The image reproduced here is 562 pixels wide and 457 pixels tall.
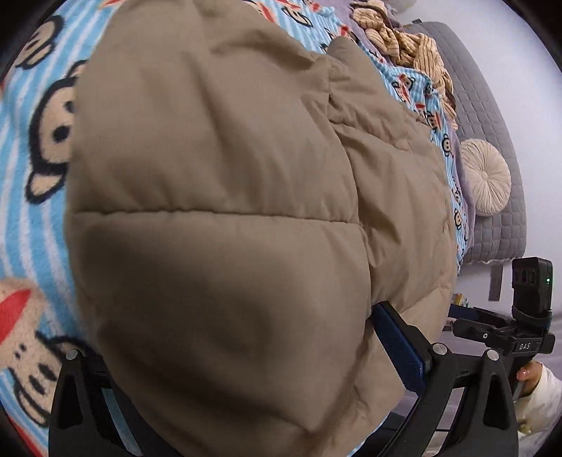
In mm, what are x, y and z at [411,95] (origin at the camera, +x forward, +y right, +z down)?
(501, 423, -474)

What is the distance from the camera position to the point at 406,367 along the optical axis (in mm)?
67

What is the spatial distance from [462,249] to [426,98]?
0.581 meters

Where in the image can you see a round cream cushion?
[487,178]

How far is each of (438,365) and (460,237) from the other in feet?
2.727

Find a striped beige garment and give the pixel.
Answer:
[404, 42]

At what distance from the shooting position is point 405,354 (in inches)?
2.76

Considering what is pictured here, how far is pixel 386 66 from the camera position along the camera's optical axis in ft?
1.380

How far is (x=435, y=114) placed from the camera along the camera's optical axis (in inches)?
21.63

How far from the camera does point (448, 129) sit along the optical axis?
617 millimetres

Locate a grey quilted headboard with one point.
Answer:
[504,140]

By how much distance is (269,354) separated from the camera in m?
0.068

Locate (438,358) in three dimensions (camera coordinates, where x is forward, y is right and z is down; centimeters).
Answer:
(5.7, 5.9, 4.5)

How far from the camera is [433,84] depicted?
49.8cm

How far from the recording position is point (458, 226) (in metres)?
0.607

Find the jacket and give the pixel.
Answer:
(218, 218)
